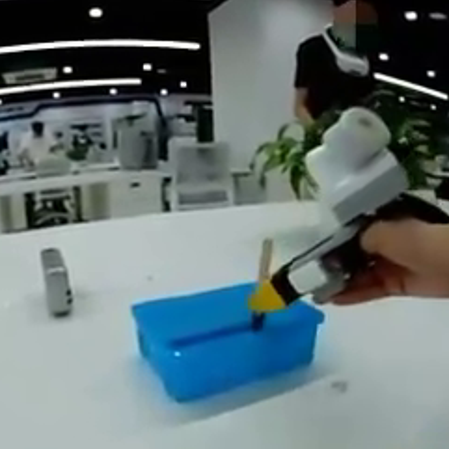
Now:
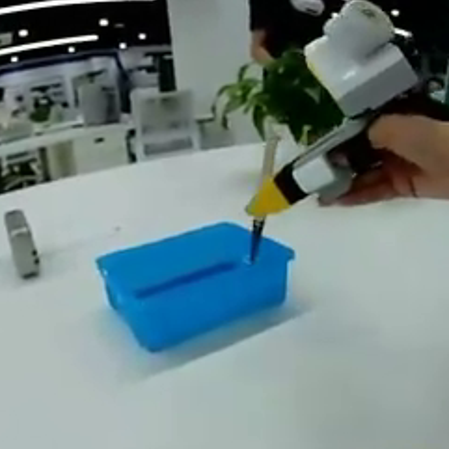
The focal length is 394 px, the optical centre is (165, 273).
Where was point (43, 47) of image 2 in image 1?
[86, 86]
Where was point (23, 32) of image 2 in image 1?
[67, 69]
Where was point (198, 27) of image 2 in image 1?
[240, 79]
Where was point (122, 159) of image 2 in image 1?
[155, 206]
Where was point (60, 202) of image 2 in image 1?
[95, 244]
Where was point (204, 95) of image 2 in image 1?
[241, 150]
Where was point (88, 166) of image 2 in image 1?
[122, 210]
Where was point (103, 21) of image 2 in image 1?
[146, 65]
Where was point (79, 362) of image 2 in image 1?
[105, 405]
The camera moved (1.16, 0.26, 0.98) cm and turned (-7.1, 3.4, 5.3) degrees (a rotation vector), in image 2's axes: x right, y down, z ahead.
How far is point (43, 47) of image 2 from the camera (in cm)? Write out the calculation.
Same point in image 1: (86, 86)
Lens distortion: too large to triangulate
Depth ≈ 455.8 cm
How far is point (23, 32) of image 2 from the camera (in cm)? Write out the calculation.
Same point in image 1: (67, 69)
Lens distortion: too large to triangulate
Depth ≈ 434.8 cm
